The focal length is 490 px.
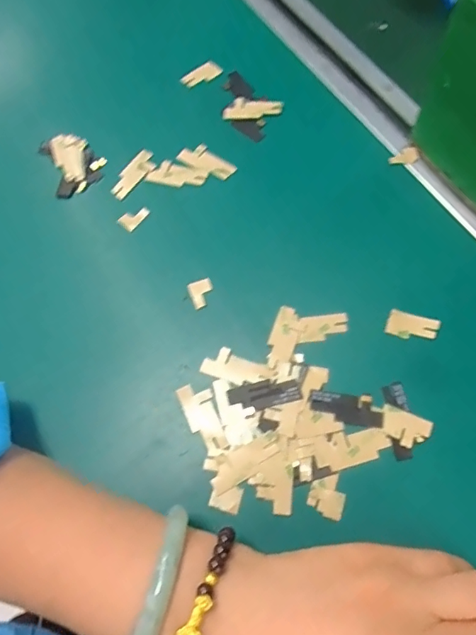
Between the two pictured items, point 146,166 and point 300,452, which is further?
point 146,166

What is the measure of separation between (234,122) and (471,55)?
0.157 m

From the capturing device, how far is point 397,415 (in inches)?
10.47

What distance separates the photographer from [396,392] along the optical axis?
0.889ft

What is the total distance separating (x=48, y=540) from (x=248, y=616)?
0.087m

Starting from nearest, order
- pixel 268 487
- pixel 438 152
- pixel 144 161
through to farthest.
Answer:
1. pixel 268 487
2. pixel 438 152
3. pixel 144 161

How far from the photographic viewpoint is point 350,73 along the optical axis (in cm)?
36.6

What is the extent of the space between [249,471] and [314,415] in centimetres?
4.6

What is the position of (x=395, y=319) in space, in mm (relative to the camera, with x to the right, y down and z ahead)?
(92, 1, 287)

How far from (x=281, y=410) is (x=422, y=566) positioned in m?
0.098

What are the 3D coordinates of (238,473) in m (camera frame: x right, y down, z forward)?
(0.000, 0.082, 0.260)

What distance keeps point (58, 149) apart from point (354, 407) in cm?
26.5

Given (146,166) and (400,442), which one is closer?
(400,442)

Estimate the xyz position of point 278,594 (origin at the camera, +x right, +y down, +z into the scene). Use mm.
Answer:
(16, 111, 197)

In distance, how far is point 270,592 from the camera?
0.197 m

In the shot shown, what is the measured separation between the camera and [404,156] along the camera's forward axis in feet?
1.080

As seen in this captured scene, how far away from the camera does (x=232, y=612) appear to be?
19.0 cm

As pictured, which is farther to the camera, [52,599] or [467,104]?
[467,104]

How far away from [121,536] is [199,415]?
0.269ft

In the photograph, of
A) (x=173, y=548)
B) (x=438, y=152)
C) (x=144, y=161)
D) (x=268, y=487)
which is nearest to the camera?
(x=173, y=548)

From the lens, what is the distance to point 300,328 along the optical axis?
0.288m

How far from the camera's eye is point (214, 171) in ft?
1.097

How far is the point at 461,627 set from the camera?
18.7cm
